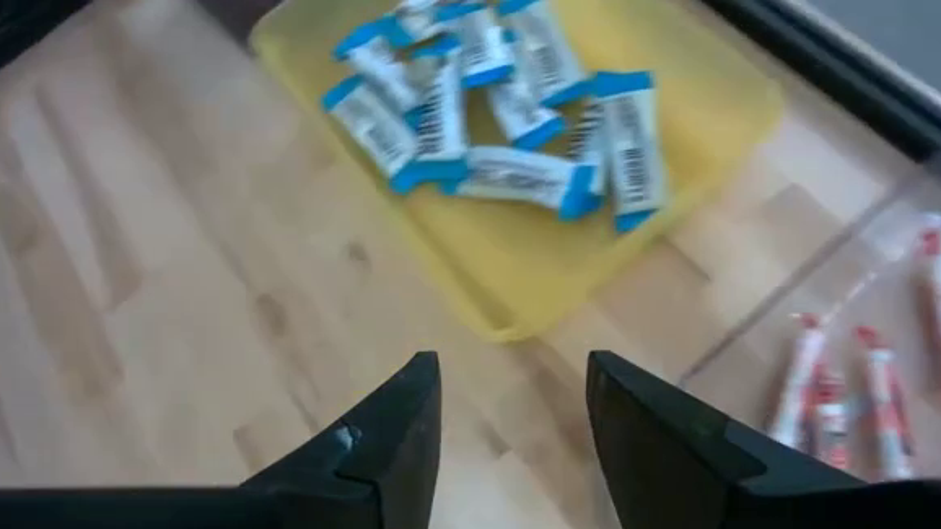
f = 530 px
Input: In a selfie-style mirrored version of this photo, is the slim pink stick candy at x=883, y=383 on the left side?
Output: yes
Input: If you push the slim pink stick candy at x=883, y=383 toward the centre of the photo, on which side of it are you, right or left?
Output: right
